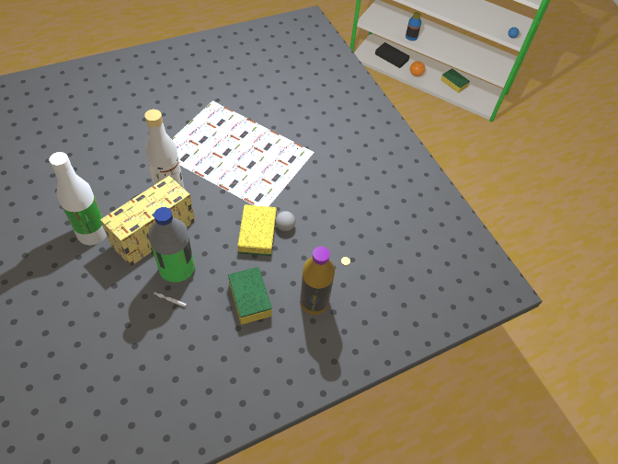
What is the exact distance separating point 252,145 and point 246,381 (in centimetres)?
57.6

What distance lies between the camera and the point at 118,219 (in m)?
1.109

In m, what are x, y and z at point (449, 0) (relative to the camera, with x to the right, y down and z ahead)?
(0.554, -0.915, 2.226)

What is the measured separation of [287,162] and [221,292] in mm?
366

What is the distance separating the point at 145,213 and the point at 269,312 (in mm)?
308

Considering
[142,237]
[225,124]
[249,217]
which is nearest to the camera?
[142,237]

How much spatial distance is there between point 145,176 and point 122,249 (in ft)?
0.772

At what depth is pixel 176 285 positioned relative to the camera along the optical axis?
44.97 inches

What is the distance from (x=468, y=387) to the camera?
173.4 cm

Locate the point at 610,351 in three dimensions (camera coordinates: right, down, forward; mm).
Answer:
(991, 392, 1826)

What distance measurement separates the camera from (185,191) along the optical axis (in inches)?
45.47

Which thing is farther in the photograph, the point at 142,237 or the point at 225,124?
the point at 225,124

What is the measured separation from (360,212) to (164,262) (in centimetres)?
44.3

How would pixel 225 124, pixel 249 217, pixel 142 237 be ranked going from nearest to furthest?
pixel 142 237 → pixel 249 217 → pixel 225 124

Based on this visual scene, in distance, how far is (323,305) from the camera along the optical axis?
109.8 centimetres

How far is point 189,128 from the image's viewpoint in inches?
54.31

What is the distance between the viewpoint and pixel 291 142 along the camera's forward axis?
1.375 m

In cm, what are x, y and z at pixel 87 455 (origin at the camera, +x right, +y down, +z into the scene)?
(-36.4, 36.8, 96.0)

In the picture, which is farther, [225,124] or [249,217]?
[225,124]

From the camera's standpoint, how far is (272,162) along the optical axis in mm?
1336

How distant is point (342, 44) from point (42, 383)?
1122 millimetres

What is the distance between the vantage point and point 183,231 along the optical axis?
3.416 ft
